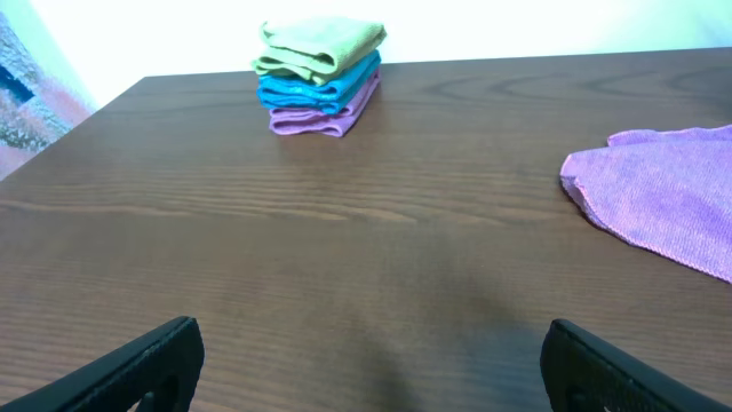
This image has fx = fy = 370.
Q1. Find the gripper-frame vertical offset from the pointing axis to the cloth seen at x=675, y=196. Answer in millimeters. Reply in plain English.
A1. The gripper's vertical error to the cloth seen at x=675, y=196, expressed in its own frame, is 48 mm down.

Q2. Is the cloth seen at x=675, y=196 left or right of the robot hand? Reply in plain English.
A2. The lateral correction needed for the cloth seen at x=675, y=196 is to the right.

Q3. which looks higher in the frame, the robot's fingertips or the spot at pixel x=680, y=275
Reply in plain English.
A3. In the frame, the spot at pixel x=680, y=275 appears higher than the robot's fingertips.

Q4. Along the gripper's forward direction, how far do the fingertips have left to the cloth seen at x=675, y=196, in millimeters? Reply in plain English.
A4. The along-axis distance from the fingertips to the cloth seen at x=675, y=196 works out to 193 mm.

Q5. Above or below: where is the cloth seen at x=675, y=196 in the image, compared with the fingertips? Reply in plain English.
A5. In the image, the cloth seen at x=675, y=196 is above the fingertips.

